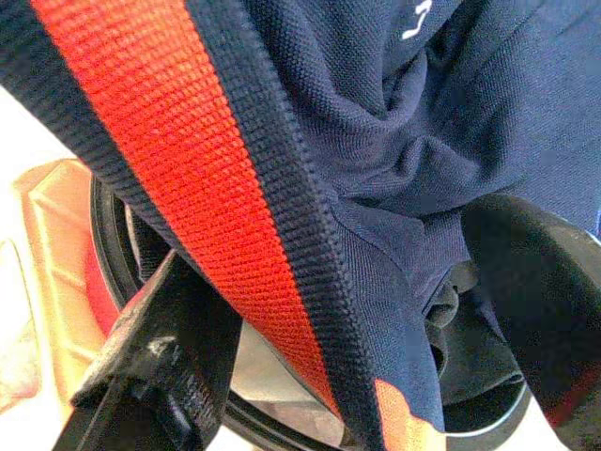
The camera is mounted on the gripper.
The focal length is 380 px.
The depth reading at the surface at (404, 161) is 111 millimetres.
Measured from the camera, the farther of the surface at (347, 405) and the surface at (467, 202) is the surface at (467, 202).
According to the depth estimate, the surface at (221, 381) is 69 millimetres from the camera.
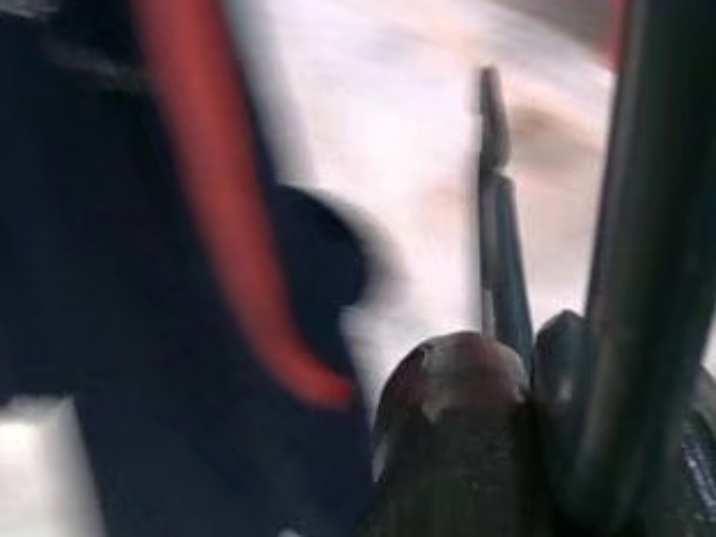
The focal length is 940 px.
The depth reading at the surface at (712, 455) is 65 millimetres.
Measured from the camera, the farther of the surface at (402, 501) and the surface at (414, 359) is the surface at (414, 359).
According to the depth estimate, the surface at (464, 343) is 88 millimetres from the camera.
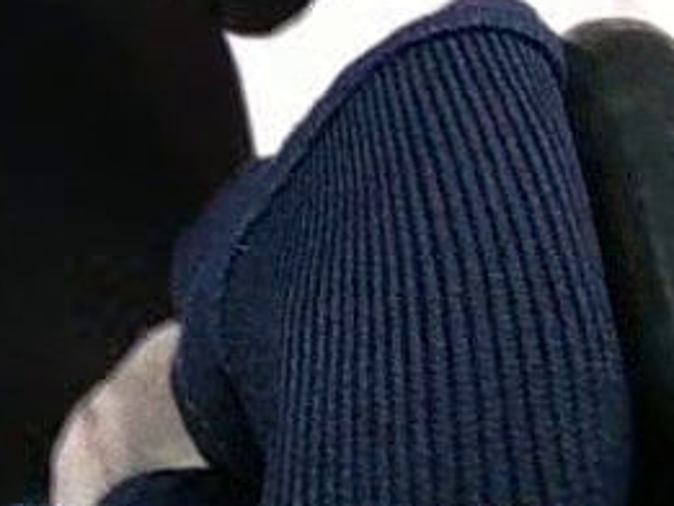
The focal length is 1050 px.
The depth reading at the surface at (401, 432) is 62 millimetres.
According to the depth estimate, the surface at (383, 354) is 62 millimetres from the camera.
